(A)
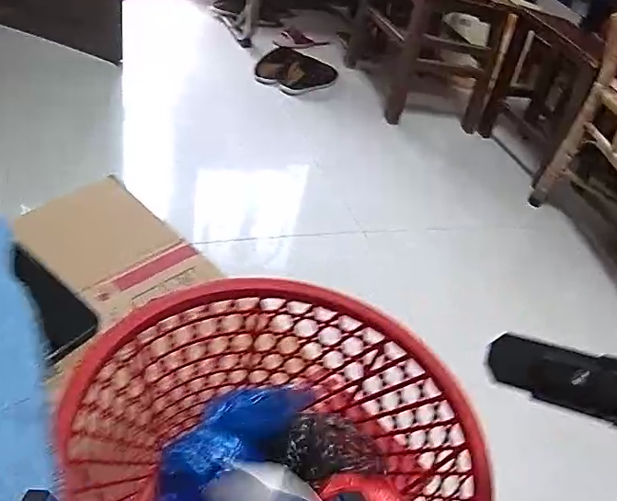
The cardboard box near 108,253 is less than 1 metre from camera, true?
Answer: yes
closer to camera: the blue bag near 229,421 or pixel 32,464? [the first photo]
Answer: pixel 32,464
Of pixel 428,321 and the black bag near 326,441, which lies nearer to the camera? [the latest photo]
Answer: the black bag near 326,441
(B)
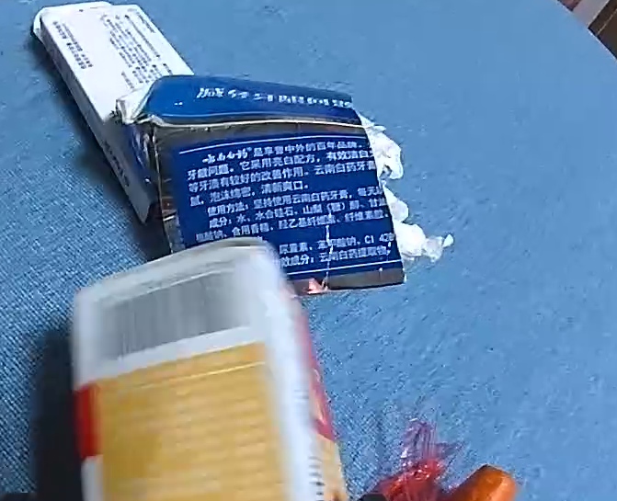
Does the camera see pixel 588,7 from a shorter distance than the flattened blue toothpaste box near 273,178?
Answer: no
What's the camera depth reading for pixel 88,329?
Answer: 0.113 metres
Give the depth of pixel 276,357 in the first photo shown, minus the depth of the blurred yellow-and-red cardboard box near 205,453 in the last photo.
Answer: 0.282 metres
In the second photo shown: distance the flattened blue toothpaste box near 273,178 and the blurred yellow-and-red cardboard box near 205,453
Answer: 0.084 metres
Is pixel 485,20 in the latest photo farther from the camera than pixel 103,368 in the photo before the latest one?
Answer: yes
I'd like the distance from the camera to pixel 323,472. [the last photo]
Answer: 0.102 metres
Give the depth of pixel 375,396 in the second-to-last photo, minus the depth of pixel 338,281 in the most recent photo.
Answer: 0.202 metres
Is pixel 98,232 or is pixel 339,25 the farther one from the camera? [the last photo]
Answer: pixel 339,25
